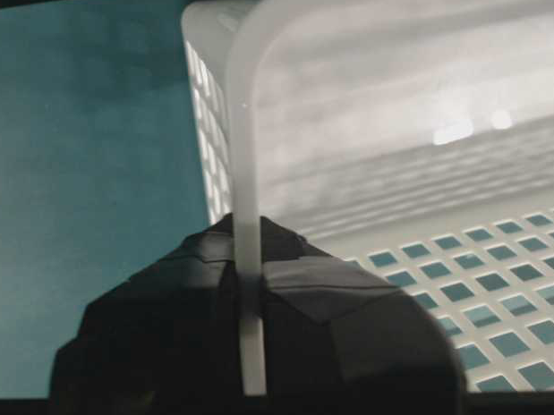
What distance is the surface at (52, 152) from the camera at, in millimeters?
Depth: 212 mm.

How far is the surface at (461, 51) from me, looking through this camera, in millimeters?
Roughly 238 mm from the viewpoint.

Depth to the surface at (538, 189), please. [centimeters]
27.6 cm from the camera.

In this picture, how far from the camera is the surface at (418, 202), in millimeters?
267 mm, roughly.

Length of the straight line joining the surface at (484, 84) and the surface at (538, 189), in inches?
Roughly 2.4 in in a straight line.

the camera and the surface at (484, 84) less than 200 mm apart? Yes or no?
No.

